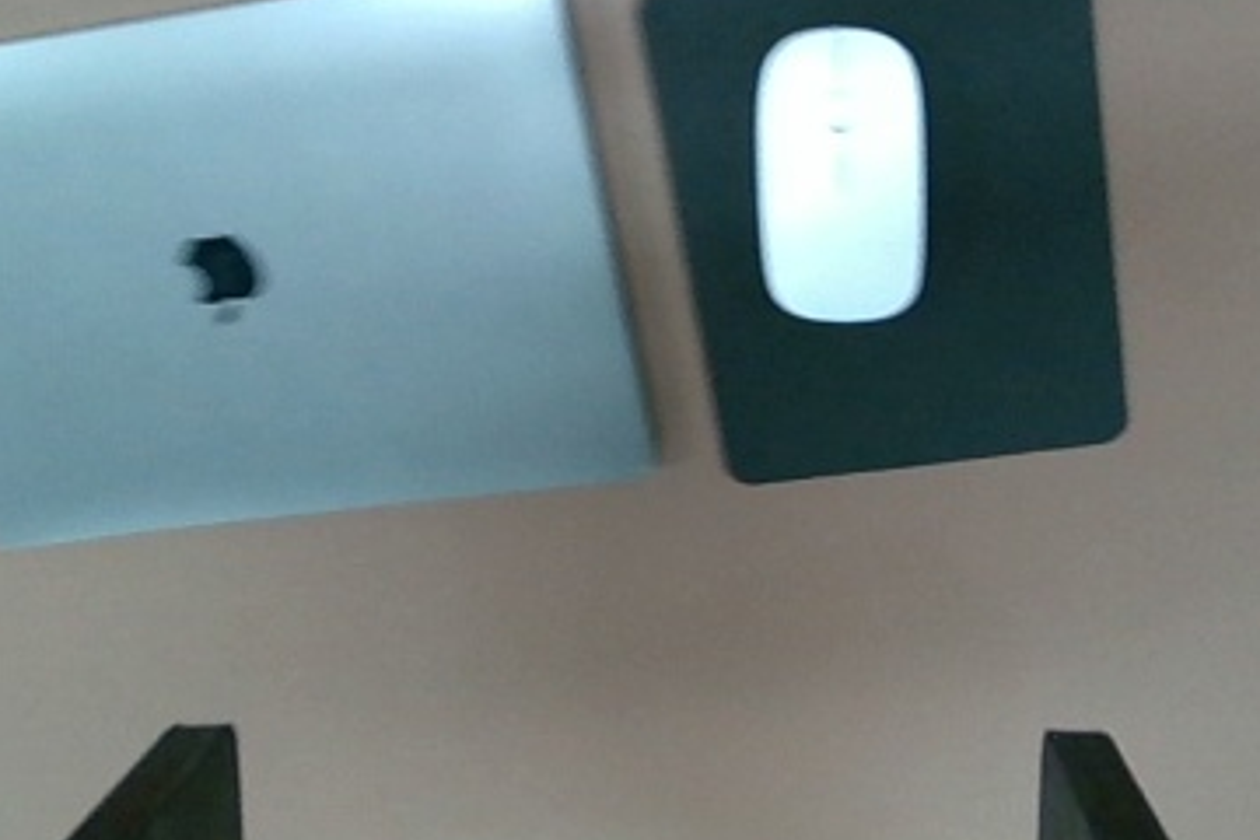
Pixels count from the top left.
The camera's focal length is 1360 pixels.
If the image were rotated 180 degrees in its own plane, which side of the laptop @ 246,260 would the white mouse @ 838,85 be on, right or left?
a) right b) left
b
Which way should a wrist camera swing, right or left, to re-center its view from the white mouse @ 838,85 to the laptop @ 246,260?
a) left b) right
a
